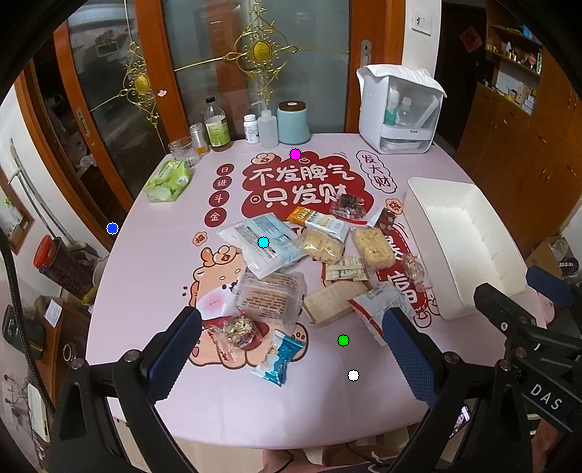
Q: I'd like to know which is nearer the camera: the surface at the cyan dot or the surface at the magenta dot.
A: the surface at the cyan dot
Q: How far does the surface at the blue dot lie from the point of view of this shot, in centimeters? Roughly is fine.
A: approx. 111 cm
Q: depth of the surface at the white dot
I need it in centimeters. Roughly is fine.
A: approx. 30 cm
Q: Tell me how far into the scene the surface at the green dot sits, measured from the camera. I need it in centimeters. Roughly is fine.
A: approx. 34 cm
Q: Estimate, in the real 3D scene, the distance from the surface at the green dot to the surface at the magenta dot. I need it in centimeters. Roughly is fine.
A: approx. 56 cm
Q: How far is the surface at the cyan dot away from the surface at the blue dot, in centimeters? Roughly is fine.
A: approx. 130 cm
